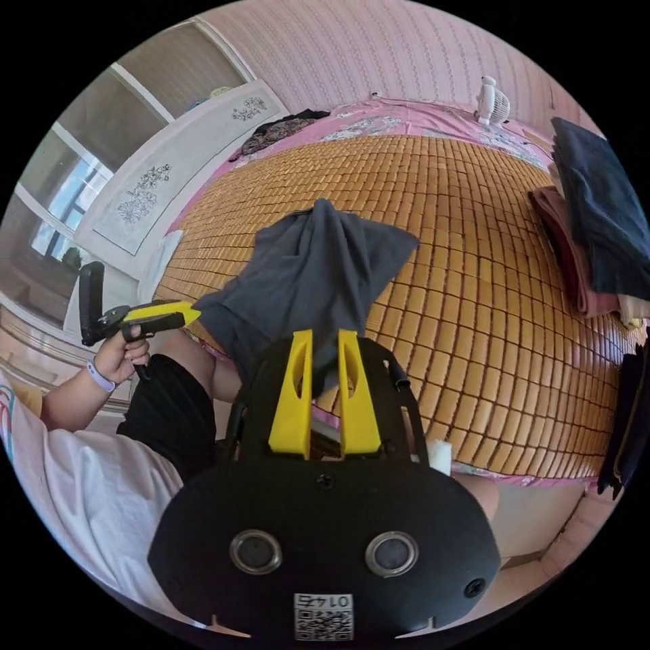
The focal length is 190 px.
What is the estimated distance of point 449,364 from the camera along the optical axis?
0.187 m

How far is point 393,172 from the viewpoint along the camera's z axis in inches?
12.61

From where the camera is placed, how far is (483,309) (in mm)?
188

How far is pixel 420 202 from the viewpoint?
272mm

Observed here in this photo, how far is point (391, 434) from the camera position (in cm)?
6.0

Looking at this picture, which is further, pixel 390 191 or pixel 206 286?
pixel 206 286

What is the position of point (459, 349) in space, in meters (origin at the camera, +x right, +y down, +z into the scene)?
(0.157, 0.022, 0.187)

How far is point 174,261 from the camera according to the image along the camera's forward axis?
0.557 metres

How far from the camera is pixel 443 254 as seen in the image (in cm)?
22.6

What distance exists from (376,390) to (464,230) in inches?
12.04

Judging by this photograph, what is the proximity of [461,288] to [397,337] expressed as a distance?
4.35 inches

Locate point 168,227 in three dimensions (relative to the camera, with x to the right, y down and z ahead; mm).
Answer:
(-871, -579, 770)

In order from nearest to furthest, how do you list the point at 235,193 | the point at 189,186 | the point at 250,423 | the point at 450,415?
the point at 250,423
the point at 450,415
the point at 235,193
the point at 189,186

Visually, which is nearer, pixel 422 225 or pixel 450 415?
pixel 450 415

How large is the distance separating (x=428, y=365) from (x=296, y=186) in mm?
507

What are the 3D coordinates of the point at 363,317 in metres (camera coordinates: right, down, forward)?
(0.051, -0.017, 0.233)

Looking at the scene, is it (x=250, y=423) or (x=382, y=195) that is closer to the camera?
(x=250, y=423)

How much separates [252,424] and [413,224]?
1.087ft

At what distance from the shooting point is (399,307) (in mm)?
227

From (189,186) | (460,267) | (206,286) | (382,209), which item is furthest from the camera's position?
(189,186)

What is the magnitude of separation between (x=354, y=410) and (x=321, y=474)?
0.096 ft

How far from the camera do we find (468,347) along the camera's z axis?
7.21 inches

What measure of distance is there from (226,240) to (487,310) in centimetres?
56.2
